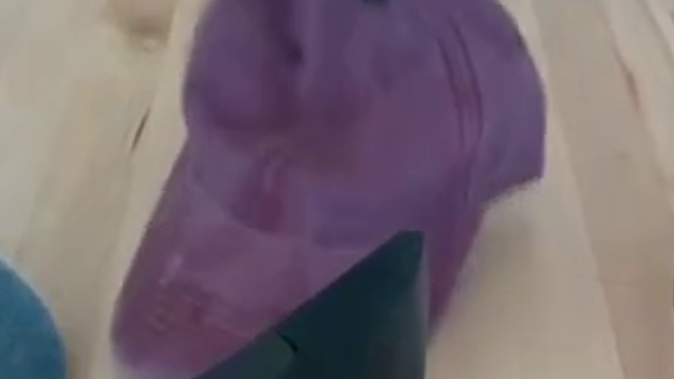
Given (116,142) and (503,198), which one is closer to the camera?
(503,198)

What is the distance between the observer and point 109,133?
0.452m

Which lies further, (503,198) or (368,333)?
(503,198)

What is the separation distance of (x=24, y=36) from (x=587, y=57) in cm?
35.1

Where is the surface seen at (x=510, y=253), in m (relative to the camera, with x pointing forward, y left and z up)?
(0.375, -0.087, -0.032)

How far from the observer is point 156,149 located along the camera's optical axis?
441mm

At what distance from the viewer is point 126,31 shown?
0.509 m

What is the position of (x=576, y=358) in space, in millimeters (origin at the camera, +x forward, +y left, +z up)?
(335, -108, -77)

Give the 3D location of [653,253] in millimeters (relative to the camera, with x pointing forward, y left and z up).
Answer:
(366, -159, -33)

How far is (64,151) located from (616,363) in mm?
308

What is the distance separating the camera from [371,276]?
0.296 ft

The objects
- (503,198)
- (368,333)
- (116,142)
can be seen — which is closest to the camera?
(368,333)

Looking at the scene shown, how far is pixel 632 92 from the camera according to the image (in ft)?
1.441

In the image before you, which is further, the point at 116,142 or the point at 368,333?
the point at 116,142

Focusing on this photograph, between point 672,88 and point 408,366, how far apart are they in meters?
0.406

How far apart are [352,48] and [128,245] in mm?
158

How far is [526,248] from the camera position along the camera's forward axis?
1.231 feet

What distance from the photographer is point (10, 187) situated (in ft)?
1.416

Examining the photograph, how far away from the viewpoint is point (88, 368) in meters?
0.359

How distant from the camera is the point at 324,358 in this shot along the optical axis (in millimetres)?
71

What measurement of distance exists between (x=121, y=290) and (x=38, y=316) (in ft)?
0.110

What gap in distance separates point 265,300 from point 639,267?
0.594 feet

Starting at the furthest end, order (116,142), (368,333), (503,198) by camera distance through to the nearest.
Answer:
1. (116,142)
2. (503,198)
3. (368,333)
